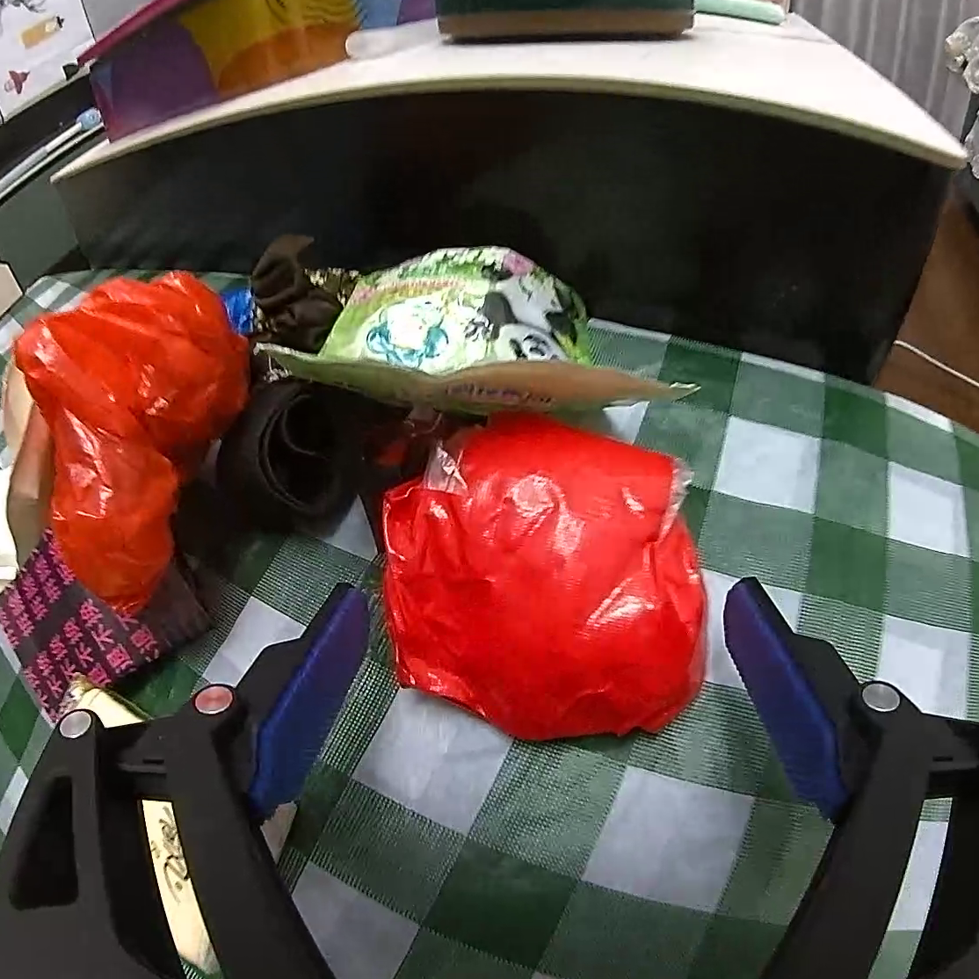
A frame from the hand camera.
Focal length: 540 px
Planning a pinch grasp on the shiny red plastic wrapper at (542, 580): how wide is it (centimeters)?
7.0
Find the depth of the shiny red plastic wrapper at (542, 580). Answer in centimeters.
10.8
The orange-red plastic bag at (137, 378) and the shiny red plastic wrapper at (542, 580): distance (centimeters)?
11.1
